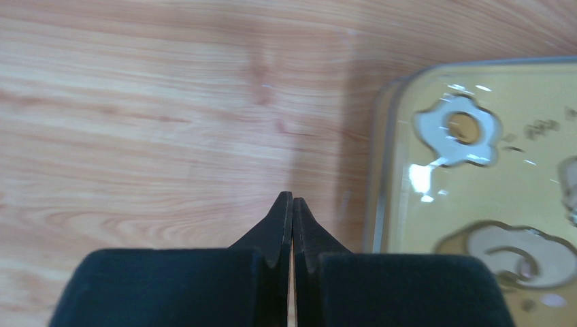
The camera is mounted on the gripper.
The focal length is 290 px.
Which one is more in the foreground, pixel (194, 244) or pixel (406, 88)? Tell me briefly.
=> Pixel (406, 88), by the look of it.
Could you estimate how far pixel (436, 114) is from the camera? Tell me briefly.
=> Pixel (436, 114) sits about 0.119 meters away.
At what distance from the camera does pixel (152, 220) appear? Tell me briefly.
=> Looks like 0.206 meters.
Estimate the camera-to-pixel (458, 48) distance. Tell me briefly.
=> It's roughly 0.170 meters from the lens.
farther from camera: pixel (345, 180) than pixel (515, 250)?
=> Yes
